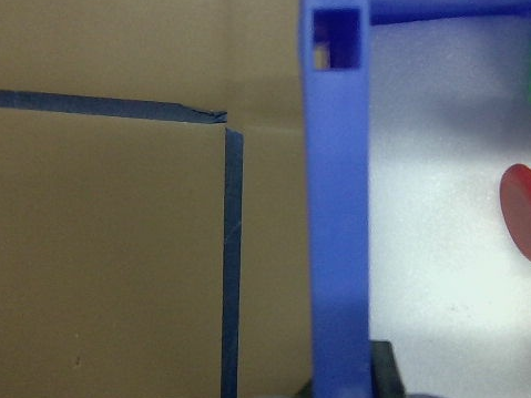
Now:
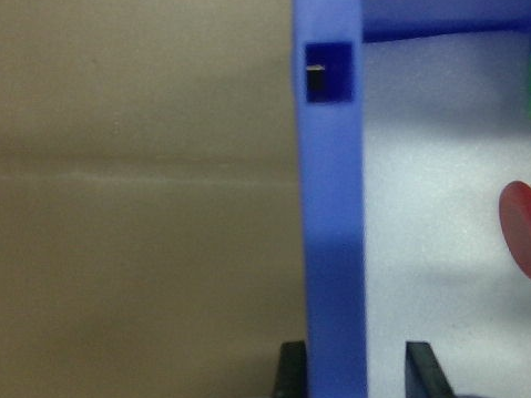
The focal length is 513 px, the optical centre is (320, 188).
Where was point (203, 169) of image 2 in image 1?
out of view
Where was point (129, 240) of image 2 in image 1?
out of view
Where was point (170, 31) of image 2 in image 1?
out of view
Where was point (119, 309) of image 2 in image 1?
out of view
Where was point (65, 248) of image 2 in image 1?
out of view
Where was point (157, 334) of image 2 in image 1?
out of view
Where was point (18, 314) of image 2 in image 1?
out of view
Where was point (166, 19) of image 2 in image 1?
out of view
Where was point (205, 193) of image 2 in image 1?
out of view
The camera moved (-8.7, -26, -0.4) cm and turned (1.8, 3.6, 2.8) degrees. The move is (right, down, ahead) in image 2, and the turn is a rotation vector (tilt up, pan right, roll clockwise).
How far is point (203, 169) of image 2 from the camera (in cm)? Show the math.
Match in image 1: out of view, so can't triangulate
Depth ≈ 23.0 cm
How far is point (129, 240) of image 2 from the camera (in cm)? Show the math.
Match in image 1: out of view, so can't triangulate
Depth ≈ 23.5 cm
